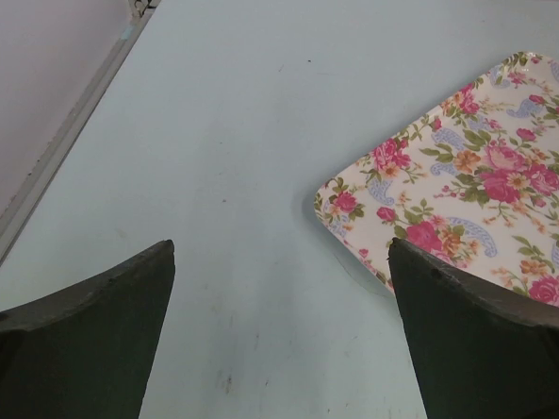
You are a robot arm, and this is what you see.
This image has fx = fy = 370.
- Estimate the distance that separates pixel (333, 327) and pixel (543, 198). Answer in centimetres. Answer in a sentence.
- The real-world distance between pixel (333, 327) and pixel (543, 198) is approximately 19.0 cm.
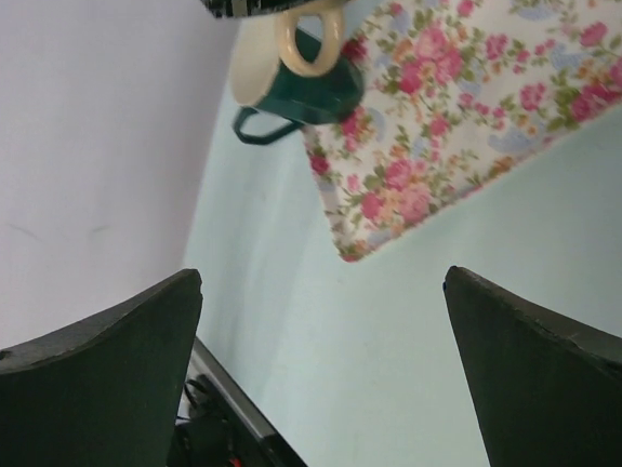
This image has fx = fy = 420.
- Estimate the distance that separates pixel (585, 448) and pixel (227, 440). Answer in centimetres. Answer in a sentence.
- The real-world distance between pixel (585, 448) and pixel (227, 440) is approximately 52.2 cm.
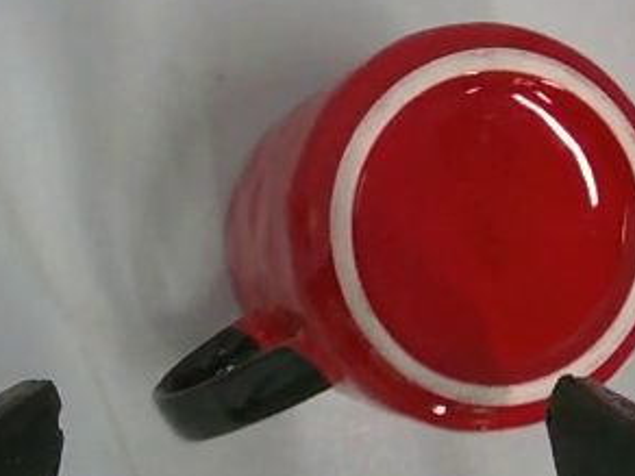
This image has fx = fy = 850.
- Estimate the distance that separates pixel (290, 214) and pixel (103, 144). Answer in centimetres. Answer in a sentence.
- The real-world distance between pixel (290, 214) and pixel (103, 144) is approximately 8.6 cm.
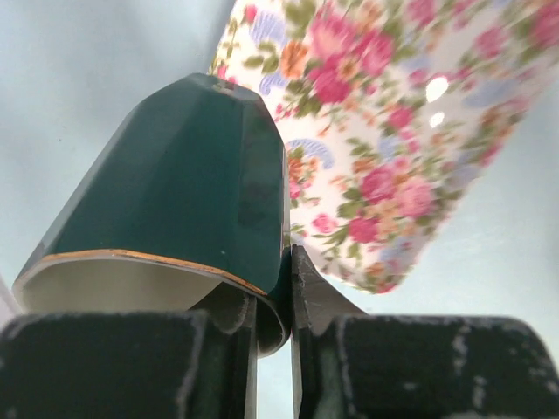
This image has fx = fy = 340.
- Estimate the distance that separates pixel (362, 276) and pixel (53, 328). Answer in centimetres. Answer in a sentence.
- The real-world distance between pixel (362, 276) and pixel (53, 328) is approximately 28.6 cm.
